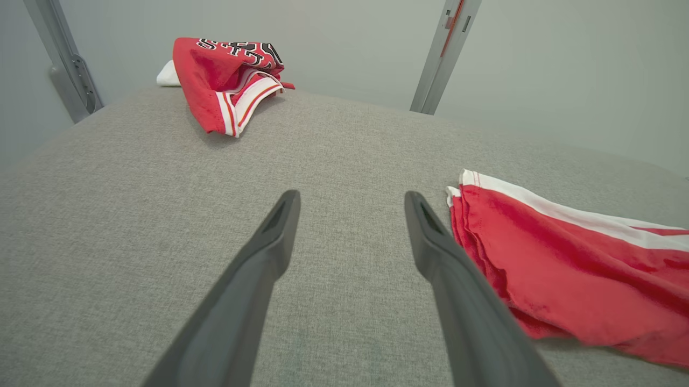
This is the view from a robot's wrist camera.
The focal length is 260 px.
* **depth at pixel [597, 146]:** 77.8 centimeters
* **camera range to pixel [195, 269]:** 18.4 centimeters
* **distance from camera to pixel [297, 82]:** 72.2 centimeters
* **pixel [636, 105] / pixel [300, 341] distance:** 104.3 centimeters
* **more remote of pixel [124, 270] and pixel [497, 264]:** pixel [497, 264]
* **est. distance pixel [195, 269] to pixel [597, 146]:** 107.9 centimeters
* **farther one between pixel [300, 341] and pixel [636, 105]:** pixel [636, 105]
